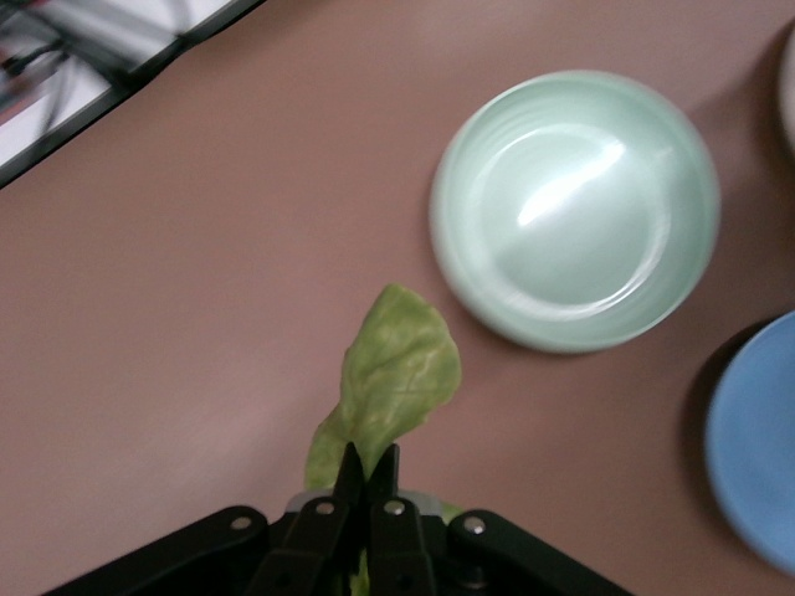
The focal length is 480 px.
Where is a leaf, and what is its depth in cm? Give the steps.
Position in the image: (388, 385)
Edges: (340, 380), (422, 424)
Size in pixels = √((422 − 340)² + (424 − 380)²) = 93 px
Physical size ≈ 3.0 cm
Depth = focal length × physical size ÷ size in pixels = 480 × 3.0 ÷ 93 = 15.5 cm
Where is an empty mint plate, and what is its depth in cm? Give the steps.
Position in the image: (574, 205)
Edges: (503, 92), (646, 330)
Size in pixels = √((646 − 503)² + (330 − 92)²) = 278 px
Physical size ≈ 19.5 cm
Depth = focal length × physical size ÷ size in pixels = 480 × 19.5 ÷ 278 = 33.7 cm
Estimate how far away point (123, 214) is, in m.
0.373
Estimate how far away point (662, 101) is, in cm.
36.4
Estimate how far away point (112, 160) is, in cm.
37.4
